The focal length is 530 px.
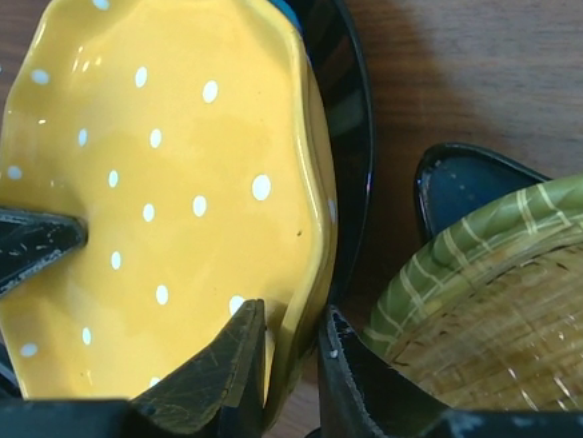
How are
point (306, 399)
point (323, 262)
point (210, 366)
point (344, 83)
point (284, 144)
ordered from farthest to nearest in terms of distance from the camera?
1. point (306, 399)
2. point (344, 83)
3. point (284, 144)
4. point (323, 262)
5. point (210, 366)

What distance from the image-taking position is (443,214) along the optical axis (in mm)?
169

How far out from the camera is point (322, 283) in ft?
0.428

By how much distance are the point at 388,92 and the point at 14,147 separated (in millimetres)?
169

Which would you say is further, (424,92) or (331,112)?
(424,92)

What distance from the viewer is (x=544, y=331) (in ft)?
0.493

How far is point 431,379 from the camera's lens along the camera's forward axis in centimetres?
16.6

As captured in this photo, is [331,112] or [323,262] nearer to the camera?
[323,262]

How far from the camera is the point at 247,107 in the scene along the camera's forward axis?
0.164m

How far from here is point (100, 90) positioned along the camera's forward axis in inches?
8.63

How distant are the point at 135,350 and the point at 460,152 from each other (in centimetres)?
13.6

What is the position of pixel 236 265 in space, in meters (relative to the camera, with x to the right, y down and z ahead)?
(-0.017, 0.014, 0.164)

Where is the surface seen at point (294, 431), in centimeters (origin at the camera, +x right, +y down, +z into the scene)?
(0.1, 10.6, 25.6)

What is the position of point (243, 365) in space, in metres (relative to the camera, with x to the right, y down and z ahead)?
(-0.009, 0.027, 0.097)

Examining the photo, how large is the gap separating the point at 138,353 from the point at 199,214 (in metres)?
0.062

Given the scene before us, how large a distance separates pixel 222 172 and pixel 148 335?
69 mm

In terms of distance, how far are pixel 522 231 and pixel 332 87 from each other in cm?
8.1

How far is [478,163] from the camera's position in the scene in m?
0.164

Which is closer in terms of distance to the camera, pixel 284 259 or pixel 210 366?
pixel 210 366

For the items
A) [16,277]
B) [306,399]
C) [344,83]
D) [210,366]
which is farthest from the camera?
[306,399]

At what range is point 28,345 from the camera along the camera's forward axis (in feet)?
0.739

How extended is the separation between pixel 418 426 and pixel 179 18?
167 mm

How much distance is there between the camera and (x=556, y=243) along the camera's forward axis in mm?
142
